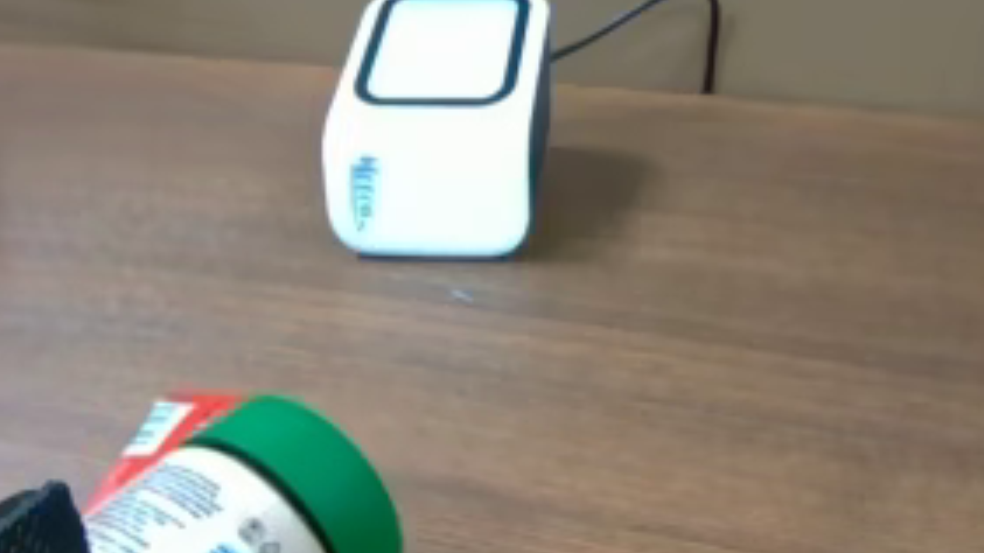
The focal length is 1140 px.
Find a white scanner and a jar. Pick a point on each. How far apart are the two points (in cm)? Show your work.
White scanner: pixel (435, 134), depth: about 47.7 cm
Jar: pixel (246, 537), depth: about 26.7 cm
Gap across the image: about 9.5 cm
Depth gap = 47.7 - 26.7 = 21.0 cm
Total distance = sqrt(gap across the image^2 + depth gap^2) = sqrt(9.5^2 + 21.0^2) = 23.0 cm
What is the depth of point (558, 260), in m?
0.492
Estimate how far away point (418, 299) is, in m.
0.469
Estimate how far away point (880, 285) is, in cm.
46.9
